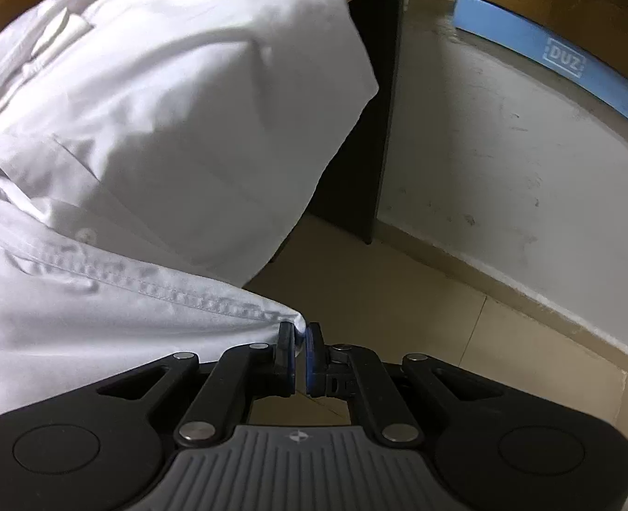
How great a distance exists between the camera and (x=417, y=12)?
0.400 metres

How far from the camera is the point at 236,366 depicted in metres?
0.081

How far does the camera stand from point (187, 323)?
0.137 meters

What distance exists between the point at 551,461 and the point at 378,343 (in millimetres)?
776

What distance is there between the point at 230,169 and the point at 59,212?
0.104 metres

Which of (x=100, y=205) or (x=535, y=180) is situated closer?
(x=100, y=205)

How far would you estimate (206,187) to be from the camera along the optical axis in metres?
0.189

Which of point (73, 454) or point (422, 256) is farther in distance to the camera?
point (422, 256)

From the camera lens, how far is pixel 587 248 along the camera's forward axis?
525mm

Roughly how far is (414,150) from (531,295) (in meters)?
0.454

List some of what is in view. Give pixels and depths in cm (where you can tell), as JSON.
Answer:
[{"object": "shirt", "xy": [146, 121], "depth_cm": 14.8}, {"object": "flat box", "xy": [555, 57]}, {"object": "floor", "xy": [402, 307], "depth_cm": 82.6}, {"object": "wall", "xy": [517, 178], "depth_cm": 53.2}]

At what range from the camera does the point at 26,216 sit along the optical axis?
122 mm

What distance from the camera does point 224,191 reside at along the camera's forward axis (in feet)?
0.663

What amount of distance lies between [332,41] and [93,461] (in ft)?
0.871

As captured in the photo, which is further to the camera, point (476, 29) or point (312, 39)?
point (476, 29)

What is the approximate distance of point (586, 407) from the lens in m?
0.623

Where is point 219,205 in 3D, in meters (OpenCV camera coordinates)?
(-0.057, -0.030, 0.202)

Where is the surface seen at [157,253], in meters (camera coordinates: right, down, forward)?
(-0.082, -0.001, 0.169)
